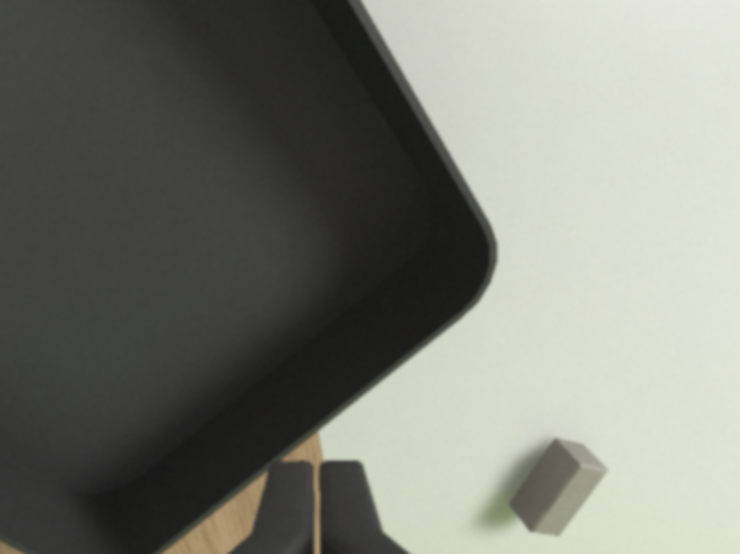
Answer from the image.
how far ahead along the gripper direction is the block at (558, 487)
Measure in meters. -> around 0.225 meters
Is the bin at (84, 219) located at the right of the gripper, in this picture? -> no
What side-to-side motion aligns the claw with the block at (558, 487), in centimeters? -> right 13.8 centimeters
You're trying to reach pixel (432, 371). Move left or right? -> right
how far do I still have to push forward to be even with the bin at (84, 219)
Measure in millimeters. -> around 154 millimeters
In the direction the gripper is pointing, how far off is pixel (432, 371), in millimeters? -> around 215 millimeters
